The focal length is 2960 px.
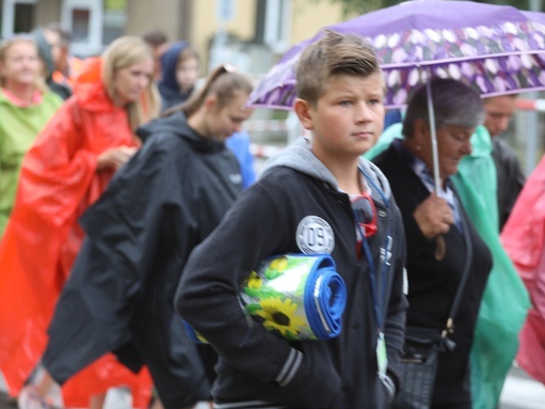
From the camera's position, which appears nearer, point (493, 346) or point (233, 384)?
point (233, 384)

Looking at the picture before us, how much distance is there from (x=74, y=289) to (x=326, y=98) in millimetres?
5893

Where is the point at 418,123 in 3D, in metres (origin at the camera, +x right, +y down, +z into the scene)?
(0.49, -0.27, 10.02)

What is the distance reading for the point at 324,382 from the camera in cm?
722

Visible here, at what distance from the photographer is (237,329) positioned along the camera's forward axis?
7.13m

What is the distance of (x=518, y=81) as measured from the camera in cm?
1147

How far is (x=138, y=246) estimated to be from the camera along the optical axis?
12.5 metres

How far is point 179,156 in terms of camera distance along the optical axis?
485 inches

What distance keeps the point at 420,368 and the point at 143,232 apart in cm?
325

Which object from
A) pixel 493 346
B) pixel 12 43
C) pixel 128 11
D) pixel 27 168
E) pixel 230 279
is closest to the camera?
pixel 230 279

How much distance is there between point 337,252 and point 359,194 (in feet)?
0.88

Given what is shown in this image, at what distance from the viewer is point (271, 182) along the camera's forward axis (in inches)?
291

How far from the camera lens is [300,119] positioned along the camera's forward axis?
767cm

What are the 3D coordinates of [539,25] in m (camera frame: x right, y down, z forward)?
(0.92, -0.62, 10.21)

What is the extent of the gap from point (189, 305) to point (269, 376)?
266mm

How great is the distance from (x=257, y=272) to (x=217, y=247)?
15 centimetres

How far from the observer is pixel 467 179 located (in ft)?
37.3

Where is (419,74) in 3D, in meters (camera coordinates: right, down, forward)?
(0.57, -0.51, 11.51)

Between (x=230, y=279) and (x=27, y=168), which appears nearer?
(x=230, y=279)

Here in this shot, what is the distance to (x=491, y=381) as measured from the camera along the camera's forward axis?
11598 millimetres

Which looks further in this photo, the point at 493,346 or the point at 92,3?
the point at 92,3

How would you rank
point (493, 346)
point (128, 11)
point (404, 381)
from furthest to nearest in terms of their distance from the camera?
point (128, 11) → point (493, 346) → point (404, 381)

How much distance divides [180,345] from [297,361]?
5.10 metres
